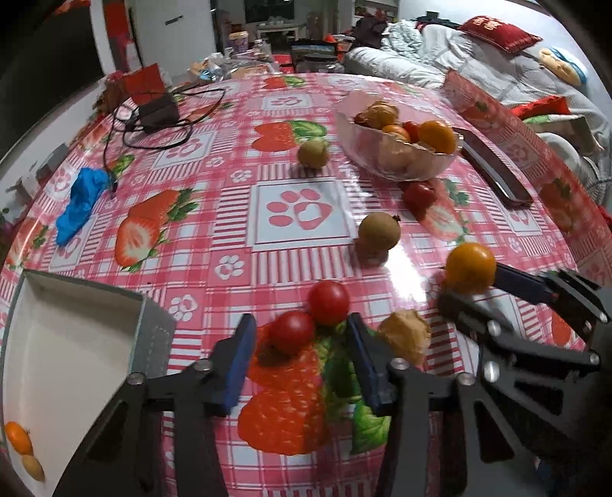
In image coordinates, is the orange at (470, 263) located right or left of the cherry tomato at (328, 297)? Answer: right
Pick the orange at (470, 263) as your reference: is the pale peeled fruit at (313, 156) to the left or to the right in the frame? Answer: left
Is the width of the cherry tomato at (328, 297) over 0.87 cm? (Y/N) Answer: Y
